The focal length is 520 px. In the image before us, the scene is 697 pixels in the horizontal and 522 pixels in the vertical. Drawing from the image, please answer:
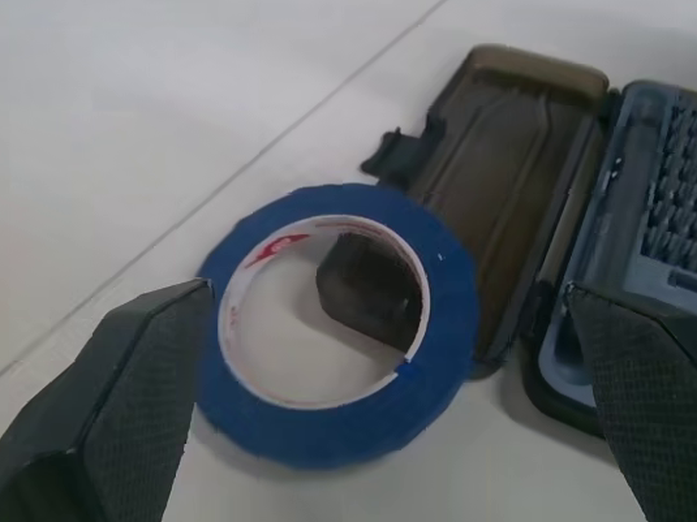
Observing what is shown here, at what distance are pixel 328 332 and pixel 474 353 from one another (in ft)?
0.189

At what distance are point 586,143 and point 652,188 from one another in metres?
0.043

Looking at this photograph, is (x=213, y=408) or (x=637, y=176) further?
(x=637, y=176)

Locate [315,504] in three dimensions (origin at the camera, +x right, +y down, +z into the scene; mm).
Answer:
(-11, 80, 167)

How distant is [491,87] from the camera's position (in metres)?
0.293

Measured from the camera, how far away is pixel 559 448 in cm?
17.5

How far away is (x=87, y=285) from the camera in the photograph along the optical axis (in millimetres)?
228

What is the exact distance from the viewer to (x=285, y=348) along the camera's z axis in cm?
20.4

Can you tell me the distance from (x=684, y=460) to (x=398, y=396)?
0.360 feet

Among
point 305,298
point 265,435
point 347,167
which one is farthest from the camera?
point 347,167

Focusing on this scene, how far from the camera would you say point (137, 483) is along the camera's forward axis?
6.7 cm

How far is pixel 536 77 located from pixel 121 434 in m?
0.299

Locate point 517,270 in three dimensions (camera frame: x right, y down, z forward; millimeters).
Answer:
(72, 4, 218)

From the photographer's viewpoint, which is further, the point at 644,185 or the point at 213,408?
the point at 644,185

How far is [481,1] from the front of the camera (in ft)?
1.189

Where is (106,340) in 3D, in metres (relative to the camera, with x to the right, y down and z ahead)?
(-0.033, 0.011, 0.070)

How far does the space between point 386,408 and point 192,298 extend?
0.101 m

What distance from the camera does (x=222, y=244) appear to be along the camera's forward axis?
0.221 metres

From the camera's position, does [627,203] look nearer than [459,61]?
Yes

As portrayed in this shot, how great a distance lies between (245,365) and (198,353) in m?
0.112

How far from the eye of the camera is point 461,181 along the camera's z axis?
0.814 feet

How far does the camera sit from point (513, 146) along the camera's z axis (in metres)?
0.263

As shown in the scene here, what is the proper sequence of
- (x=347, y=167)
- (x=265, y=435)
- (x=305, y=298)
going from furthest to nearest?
(x=347, y=167)
(x=305, y=298)
(x=265, y=435)
